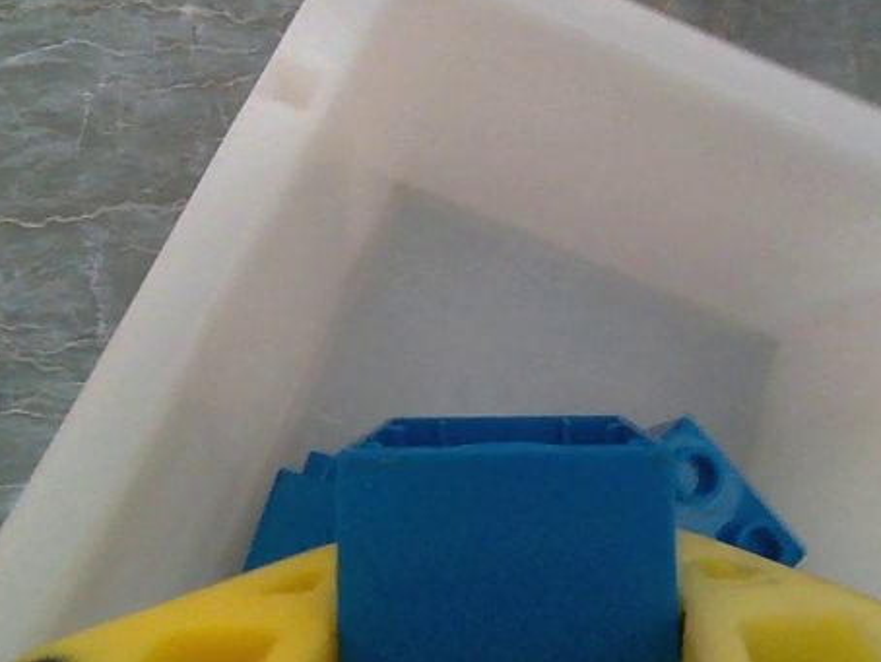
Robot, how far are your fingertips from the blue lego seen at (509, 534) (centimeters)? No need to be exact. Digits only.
3
